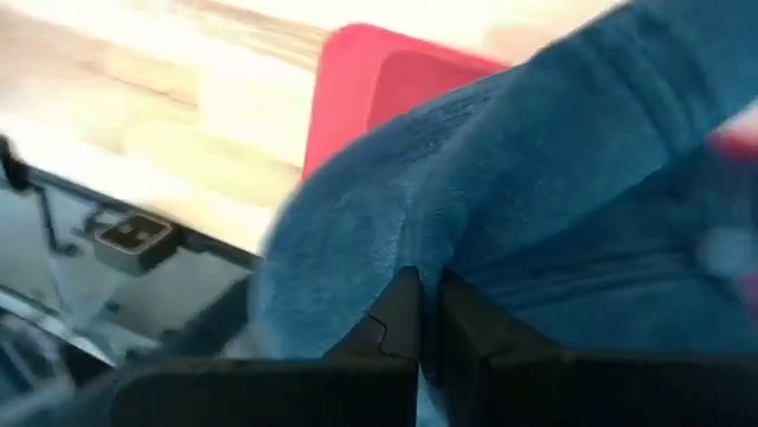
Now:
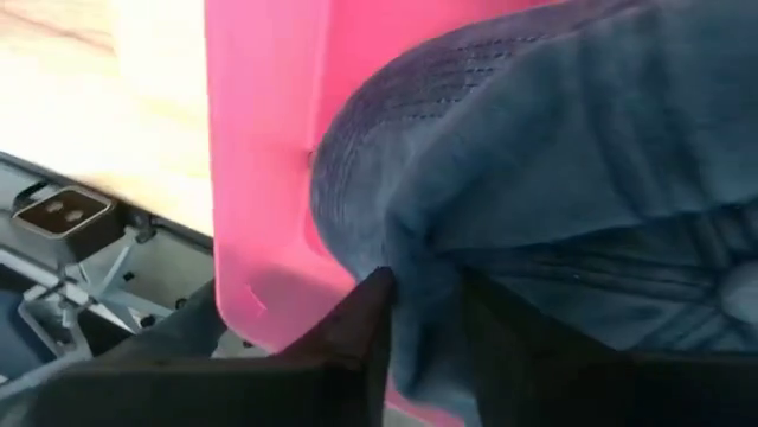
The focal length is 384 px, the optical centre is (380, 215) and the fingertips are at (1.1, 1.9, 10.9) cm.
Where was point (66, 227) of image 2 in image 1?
[140, 245]
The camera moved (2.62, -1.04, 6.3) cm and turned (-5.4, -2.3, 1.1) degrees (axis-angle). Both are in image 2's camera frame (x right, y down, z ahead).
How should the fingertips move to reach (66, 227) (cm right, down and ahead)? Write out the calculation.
Same point in image 1: (140, 245)
Lens distortion: small
Corrected for the turn = (140, 245) rotated by (5.4, 2.3, -1.1) degrees = (162, 213)
Disparity in x = 162 - 66 = 96 px
Pixels from centre = 162 - 380 = -218 px
Depth = (focal length * move right - pixels from centre * move ahead) / disparity = (384 * 2.62 - (-218) * 6.3) / 96 = (1006.08 - (-1373.4)) / 96 = 2379.48 / 96 = 24.8 cm
Right of the camera ≈ -20.5 cm
Down from the camera ≈ 0.7 cm
Offset = (right, down, depth) - fingertips = (-20.5, 0.7, 24.8) - (1.1, 1.9, 10.9) = (-21.6, -1.2, 13.9) cm
Would the fingertips close on that exact spot? no
